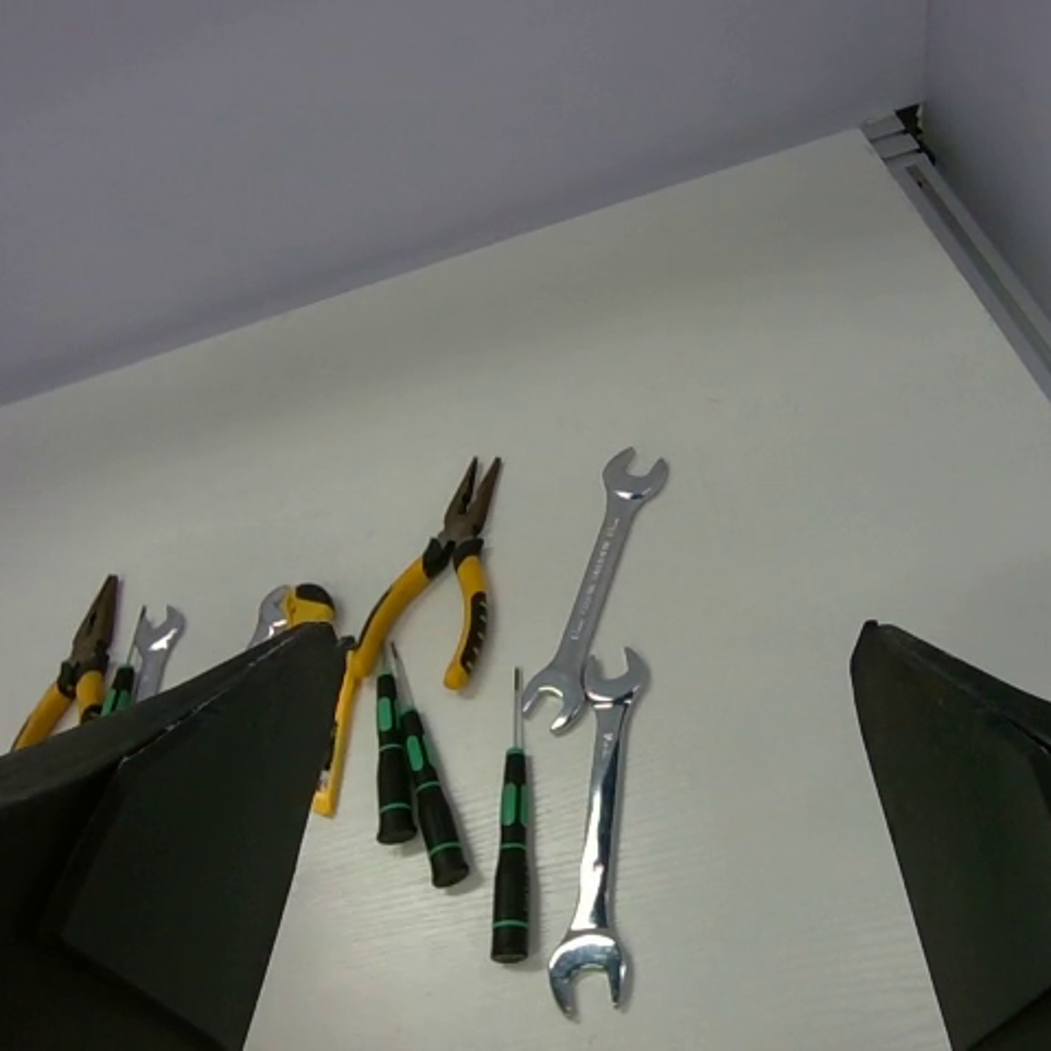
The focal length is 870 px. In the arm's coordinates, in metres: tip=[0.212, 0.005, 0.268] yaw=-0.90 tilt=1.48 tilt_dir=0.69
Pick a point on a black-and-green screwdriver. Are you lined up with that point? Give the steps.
Black-and-green screwdriver: at (513, 865)
Where the gripper would land if lowered vertically: (755, 932)
Error right in the image ≈ -0.105 m
Error up in the image ≈ 0.030 m
Image right, in the arm's axes = (cos(yaw), sin(yaw)) = (cos(-0.90), sin(-0.90)) = (0.622, -0.783)
Image up, in the arm's axes = (-sin(yaw), cos(yaw)) = (0.783, 0.622)
Move = error right × image right + error up × image up = -0.105 × (0.622, -0.783) + 0.030 × (0.783, 0.622) = (-0.042, 0.101) m
Goal = tip + move = (0.212, 0.005) + (-0.042, 0.101) = (0.170, 0.106) m
Distance to move = √((-0.042)² + 0.101²) = 0.109 m
Lined up (within 0.02 m)? 0.109 ≥ 0.02, so no
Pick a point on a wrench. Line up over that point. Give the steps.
Wrench: at (629, 491)
Where the gripper would land if lowered vertically: (755, 932)
Error right in the image ≈ -0.049 m
Error up in the image ≈ 0.242 m
Image right, in the arm's axes = (cos(yaw), sin(yaw)) = (cos(-0.90), sin(-0.90)) = (0.622, -0.783)
Image up, in the arm's axes = (-sin(yaw), cos(yaw)) = (0.783, 0.622)
Move = error right × image right + error up × image up = -0.049 × (0.622, -0.783) + 0.242 × (0.783, 0.622) = (0.159, 0.189) m
Goal = tip + move = (0.212, 0.005) + (0.159, 0.189) = (0.371, 0.194) m
Distance to move = √(0.159² + 0.189²) = 0.247 m
Lined up to begin with (within 0.02 m)? 0.247 ≥ 0.02, so no
